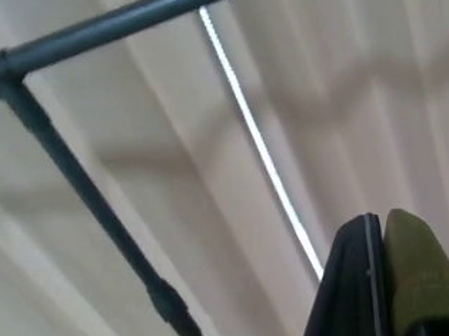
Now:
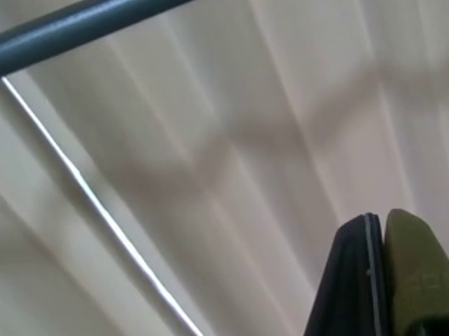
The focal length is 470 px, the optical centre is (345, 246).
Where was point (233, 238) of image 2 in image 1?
[350, 169]
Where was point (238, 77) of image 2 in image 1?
[382, 17]
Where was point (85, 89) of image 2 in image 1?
[259, 18]
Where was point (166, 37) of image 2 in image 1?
out of view
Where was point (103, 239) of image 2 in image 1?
[251, 155]
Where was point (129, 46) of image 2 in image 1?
out of view
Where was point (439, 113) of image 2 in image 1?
out of view
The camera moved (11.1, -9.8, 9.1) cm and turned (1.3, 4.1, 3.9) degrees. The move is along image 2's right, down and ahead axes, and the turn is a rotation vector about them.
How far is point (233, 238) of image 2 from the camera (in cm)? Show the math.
In image 1: (350, 169)
Lens distortion: small
Without the rotation = (350, 169) rotated by (-1.3, -4.1, -3.9) degrees = (312, 181)
Parallax in x = 312 - 233 = 79 px
Pixels from centre = 312 - 345 = -33 px
Depth = (focal length * move right - pixels from centre * move ahead) / parallax = (470 * 11.1 - (-33) * 9.1) / 79 = (5217 - (-300.3)) / 79 = 5517.3 / 79 = 69.8 cm
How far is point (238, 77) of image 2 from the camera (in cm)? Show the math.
In image 1: (382, 17)
Lens distortion: small
Without the rotation = (382, 17) rotated by (-1.3, -4.1, -3.9) degrees = (333, 30)
Parallax in x = 333 - 238 = 95 px
Pixels from centre = 333 - 345 = -12 px
Depth = (focal length * move right - pixels from centre * move ahead) / parallax = (470 * 11.1 - (-12) * 9.1) / 95 = (5217 - (-109.2)) / 95 = 5326.2 / 95 = 56.1 cm
